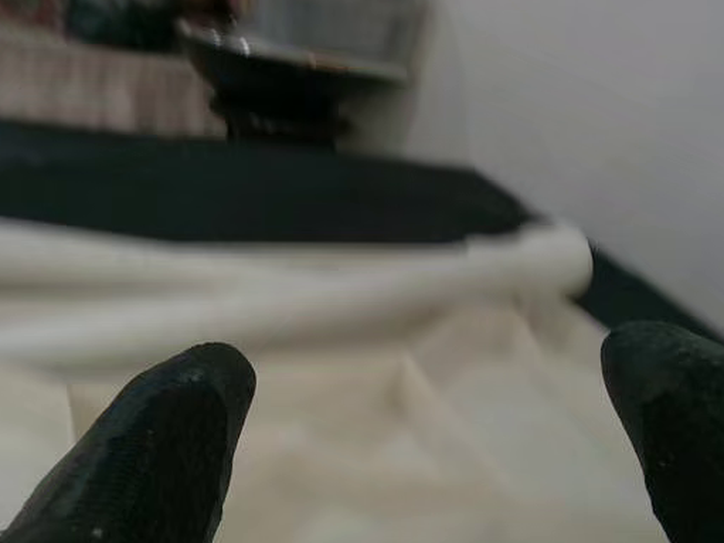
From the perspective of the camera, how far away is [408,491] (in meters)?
0.25

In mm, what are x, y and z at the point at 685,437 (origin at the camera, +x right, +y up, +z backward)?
(42, -22, -72)

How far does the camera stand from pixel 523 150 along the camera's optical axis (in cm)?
81.0

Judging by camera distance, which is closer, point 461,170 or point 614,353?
point 614,353

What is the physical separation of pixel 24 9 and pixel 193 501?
1212 millimetres

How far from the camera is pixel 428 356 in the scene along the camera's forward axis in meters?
0.37

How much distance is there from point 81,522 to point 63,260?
0.947 ft

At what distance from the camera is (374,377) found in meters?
0.33

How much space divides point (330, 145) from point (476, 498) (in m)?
0.87

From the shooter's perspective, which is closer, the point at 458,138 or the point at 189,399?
the point at 189,399

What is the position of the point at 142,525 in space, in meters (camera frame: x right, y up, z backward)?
(-0.024, -0.027, -0.062)

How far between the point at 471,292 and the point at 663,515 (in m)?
0.32

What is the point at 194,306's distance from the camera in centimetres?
30.8

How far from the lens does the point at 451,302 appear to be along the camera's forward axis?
0.39 metres

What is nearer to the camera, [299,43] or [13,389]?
[13,389]

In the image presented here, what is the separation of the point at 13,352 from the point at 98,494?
0.24 m

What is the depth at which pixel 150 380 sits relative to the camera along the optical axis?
81 mm

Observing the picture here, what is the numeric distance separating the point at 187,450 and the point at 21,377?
0.23 meters

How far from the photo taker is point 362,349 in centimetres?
34.9

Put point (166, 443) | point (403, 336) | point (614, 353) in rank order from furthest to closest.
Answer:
point (403, 336)
point (614, 353)
point (166, 443)

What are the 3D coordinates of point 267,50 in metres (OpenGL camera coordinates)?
(-0.143, 0.336, -0.896)

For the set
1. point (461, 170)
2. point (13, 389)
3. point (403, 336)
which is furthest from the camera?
point (461, 170)

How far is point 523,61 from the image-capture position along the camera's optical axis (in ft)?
2.65
